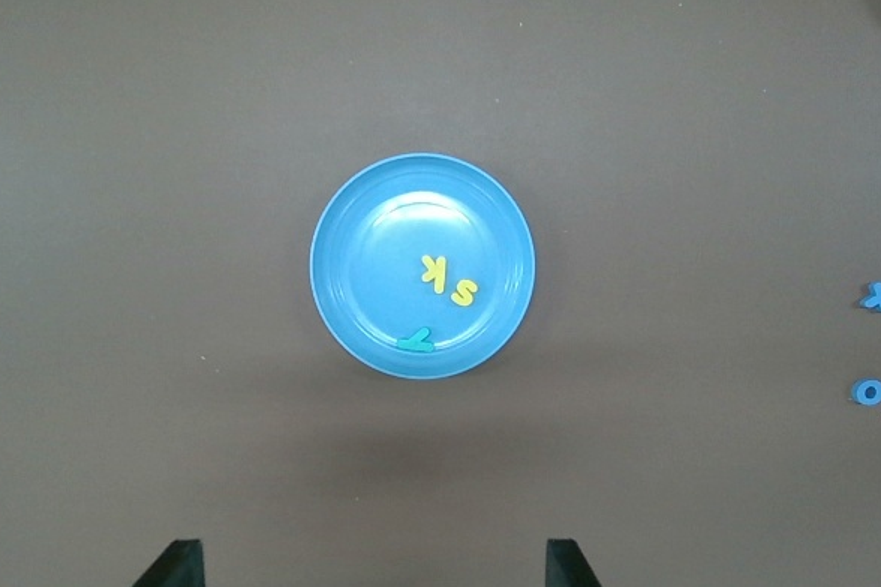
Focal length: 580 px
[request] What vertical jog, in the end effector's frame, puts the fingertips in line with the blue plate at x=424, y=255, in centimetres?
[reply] The up/down offset of the blue plate at x=424, y=255 from the tool axis, in the gripper frame, is 10.0 centimeters up.
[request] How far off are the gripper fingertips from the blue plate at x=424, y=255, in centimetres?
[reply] Distance from the claw tips to the blue plate at x=424, y=255 is estimated at 38.3 centimeters.
